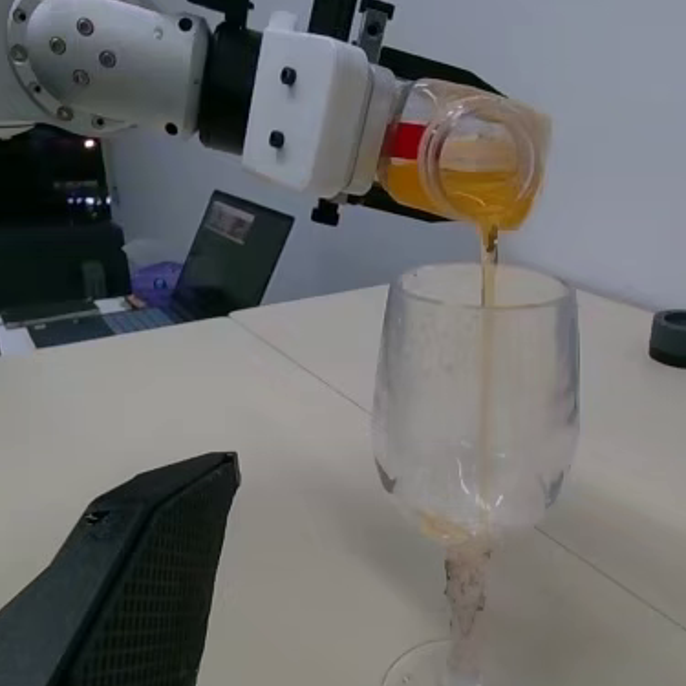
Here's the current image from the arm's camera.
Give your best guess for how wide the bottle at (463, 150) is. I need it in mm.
55 millimeters.

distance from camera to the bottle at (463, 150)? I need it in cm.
23.3 centimeters.

